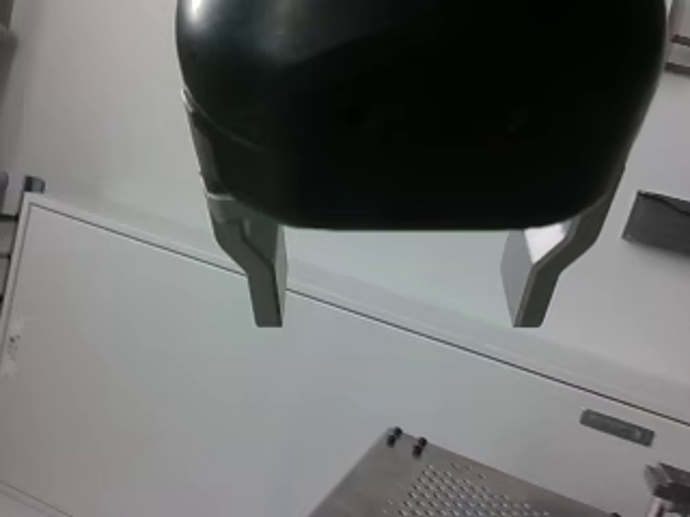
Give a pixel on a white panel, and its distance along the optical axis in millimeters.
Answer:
(134,410), 1416 millimeters

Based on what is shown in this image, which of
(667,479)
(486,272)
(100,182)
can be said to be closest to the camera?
(667,479)

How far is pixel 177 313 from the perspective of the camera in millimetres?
1364

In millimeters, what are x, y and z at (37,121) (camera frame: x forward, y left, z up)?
(1757, 811, 361)

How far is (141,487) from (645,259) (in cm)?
116.6

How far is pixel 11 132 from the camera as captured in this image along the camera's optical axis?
1784 mm

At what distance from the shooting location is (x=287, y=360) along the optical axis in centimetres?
129.1

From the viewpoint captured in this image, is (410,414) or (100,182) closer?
(410,414)

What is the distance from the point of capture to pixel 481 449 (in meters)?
1.179

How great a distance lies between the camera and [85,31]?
5.554 feet

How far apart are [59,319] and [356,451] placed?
2.397 feet

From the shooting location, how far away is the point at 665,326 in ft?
4.282

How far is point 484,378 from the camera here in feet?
3.837

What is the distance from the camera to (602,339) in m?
1.345

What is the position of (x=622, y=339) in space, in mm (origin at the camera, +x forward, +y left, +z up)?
(1334, -566, -165)

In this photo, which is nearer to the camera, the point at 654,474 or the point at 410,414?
the point at 654,474

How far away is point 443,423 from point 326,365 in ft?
0.809

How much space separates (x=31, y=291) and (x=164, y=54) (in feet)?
2.130
